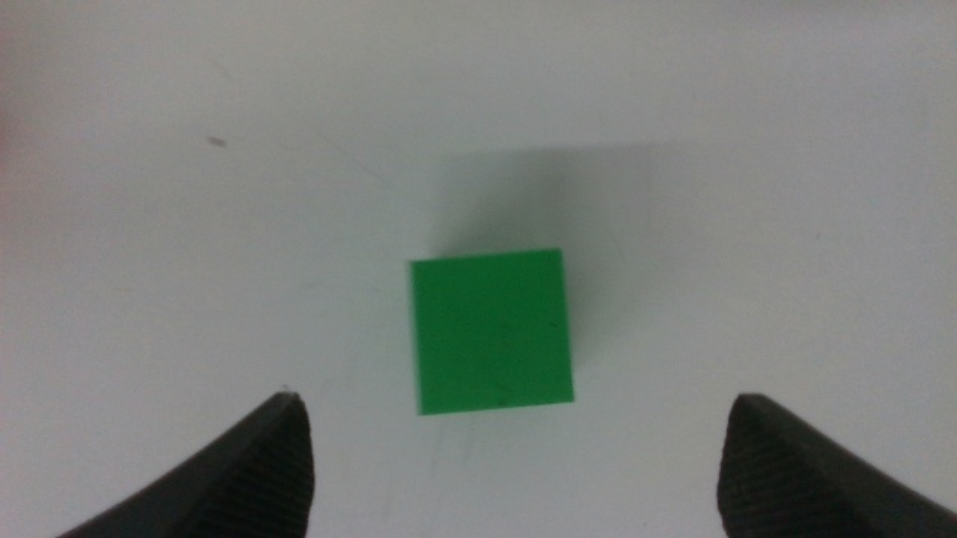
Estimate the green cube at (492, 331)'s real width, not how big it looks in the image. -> approximately 4.9 cm
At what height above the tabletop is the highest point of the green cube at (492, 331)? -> approximately 4.8 cm
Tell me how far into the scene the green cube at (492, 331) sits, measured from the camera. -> approximately 22.0 cm
